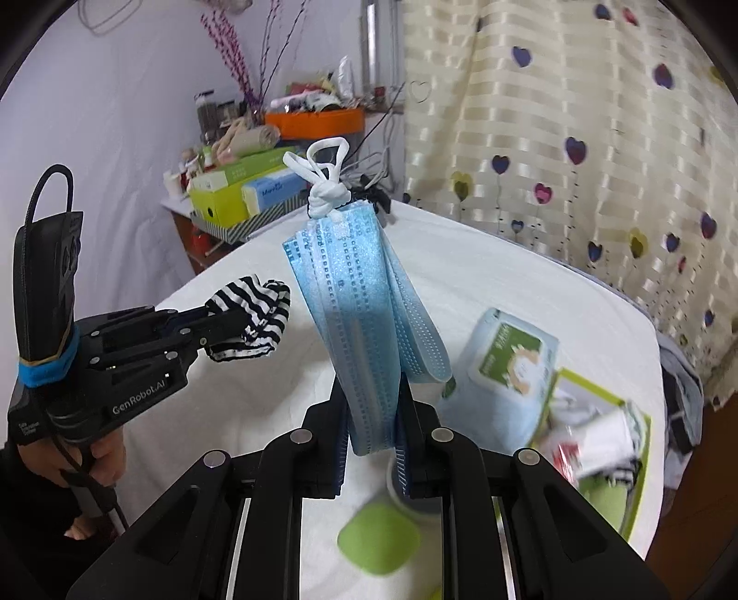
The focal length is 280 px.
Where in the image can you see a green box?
(600, 443)

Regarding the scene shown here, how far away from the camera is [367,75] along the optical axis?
0.645 meters

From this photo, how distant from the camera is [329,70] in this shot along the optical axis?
0.640 m

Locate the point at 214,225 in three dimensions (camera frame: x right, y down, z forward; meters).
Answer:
(-0.327, -0.180, 0.527)

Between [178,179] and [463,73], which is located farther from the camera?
[178,179]

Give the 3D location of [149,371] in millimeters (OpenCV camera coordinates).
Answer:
(-103, 29, 103)

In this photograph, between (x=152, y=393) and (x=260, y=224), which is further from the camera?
(x=260, y=224)

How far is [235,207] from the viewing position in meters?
0.558

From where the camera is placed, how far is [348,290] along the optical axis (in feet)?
0.267

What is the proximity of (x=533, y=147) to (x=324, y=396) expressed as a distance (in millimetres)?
634

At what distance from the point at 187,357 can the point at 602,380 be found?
0.427 meters

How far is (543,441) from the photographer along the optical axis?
176 millimetres

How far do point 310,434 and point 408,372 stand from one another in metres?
0.046

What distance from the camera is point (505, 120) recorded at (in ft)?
1.492

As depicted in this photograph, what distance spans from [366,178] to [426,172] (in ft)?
0.515

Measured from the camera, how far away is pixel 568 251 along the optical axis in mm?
579

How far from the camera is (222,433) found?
0.797ft

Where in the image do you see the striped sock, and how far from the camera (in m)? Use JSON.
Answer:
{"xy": [258, 300], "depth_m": 0.184}

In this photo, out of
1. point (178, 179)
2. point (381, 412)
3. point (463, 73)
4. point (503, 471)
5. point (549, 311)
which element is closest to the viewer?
point (503, 471)
